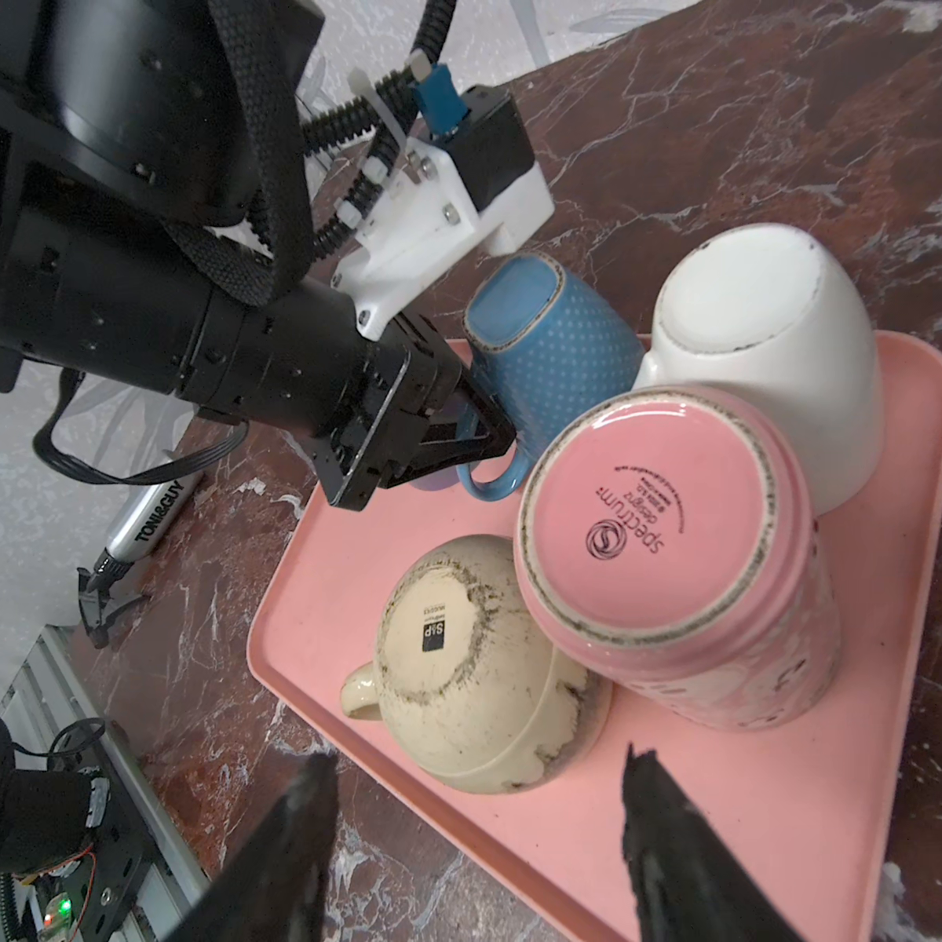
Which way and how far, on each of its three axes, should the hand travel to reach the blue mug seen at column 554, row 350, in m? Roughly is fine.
0.04 to the right, then 0.03 up, then 0.17 forward
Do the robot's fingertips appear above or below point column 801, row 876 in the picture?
above
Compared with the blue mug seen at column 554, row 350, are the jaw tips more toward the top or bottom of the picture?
bottom
